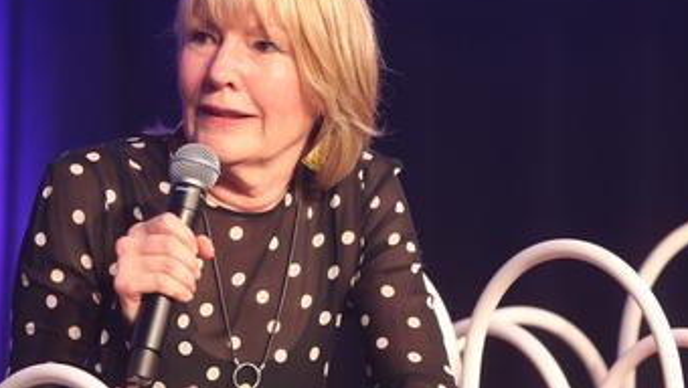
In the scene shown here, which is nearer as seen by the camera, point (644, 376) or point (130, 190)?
point (130, 190)

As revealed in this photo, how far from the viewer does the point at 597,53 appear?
8.90 m

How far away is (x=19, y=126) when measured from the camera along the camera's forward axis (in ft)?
26.9

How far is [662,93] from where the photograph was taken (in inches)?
354

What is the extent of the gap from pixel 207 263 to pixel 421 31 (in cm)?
381

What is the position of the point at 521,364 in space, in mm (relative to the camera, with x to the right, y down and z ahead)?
(394, 381, 9138)

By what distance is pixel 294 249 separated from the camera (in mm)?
5016

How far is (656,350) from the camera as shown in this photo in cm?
501

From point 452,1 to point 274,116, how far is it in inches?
155

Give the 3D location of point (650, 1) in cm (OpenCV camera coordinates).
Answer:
(67, -42, 894)

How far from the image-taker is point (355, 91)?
4.97 meters

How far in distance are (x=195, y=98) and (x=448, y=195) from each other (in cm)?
403

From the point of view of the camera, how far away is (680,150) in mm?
9062

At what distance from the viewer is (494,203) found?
8.86 m

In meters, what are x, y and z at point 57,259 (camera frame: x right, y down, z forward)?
(-0.33, 0.08, 4.73)

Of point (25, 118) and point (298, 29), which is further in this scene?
point (25, 118)

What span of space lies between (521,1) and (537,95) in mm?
218

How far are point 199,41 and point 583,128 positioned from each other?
4140 mm

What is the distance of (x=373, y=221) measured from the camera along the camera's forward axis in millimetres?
5173

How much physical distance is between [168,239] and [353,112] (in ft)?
3.59

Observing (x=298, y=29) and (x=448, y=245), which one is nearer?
(x=298, y=29)
